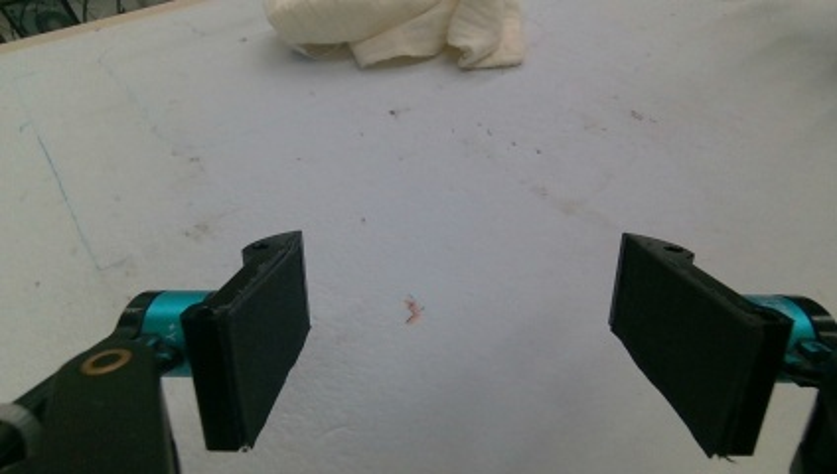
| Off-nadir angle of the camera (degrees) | 43 |
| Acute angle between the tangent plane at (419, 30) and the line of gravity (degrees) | 23 |
